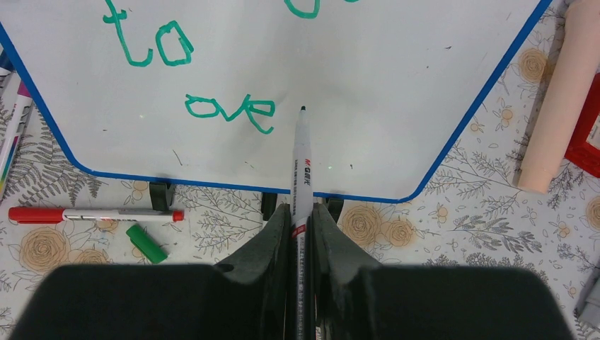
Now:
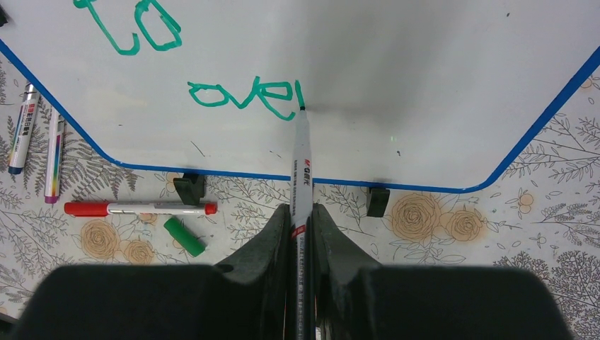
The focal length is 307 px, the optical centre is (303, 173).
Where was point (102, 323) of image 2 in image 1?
on the gripper
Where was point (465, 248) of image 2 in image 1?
[400, 252]
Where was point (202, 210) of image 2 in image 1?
[170, 217]
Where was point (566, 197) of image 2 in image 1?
[468, 210]
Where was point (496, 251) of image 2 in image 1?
[423, 255]
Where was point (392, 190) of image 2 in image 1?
[345, 200]
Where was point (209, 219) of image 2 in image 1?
[174, 227]
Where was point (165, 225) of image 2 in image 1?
[127, 232]
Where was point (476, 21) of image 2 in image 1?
[411, 66]
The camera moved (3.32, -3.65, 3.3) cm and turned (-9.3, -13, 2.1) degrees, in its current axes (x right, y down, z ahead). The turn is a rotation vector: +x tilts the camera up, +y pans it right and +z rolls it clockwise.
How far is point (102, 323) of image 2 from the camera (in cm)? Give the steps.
In image 1: it moves with the camera, so can't triangulate
Depth ≈ 3.0 cm
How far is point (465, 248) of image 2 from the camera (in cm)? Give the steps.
In image 1: (400, 252)
Lens distortion: small
Corrected for the turn = (400, 252) rotated by (9.3, 13, -2.1) degrees = (482, 201)
Shift in y = 201 - 248 = -47 px
Pixels from centre = 201 - 173 = 28 px
Depth = (focal length × move down - pixels from centre × move ahead) / shift = (307 × (-3.65) - 28 × 3.3) / (-47) = (-1120.55 - 92.4) / (-47) = -1212.95 / (-47) = 25.8 cm
